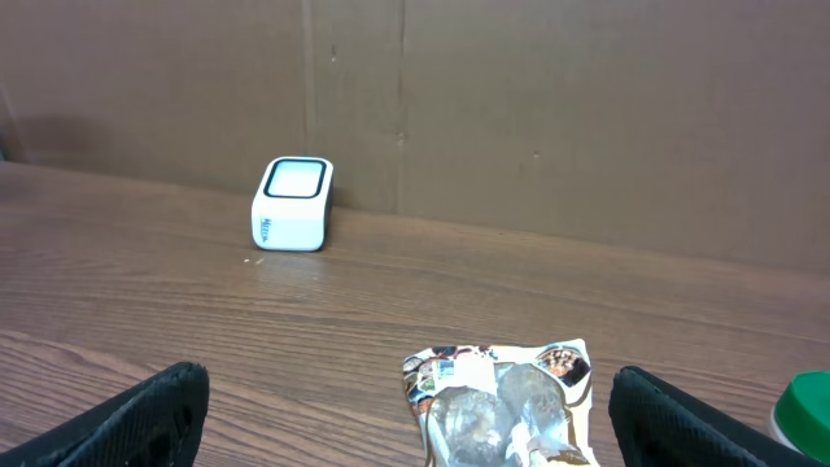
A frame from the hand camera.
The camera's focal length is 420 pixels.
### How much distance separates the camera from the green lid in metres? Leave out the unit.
0.234

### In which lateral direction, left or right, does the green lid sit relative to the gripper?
right

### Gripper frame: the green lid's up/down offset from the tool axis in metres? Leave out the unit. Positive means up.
-0.117

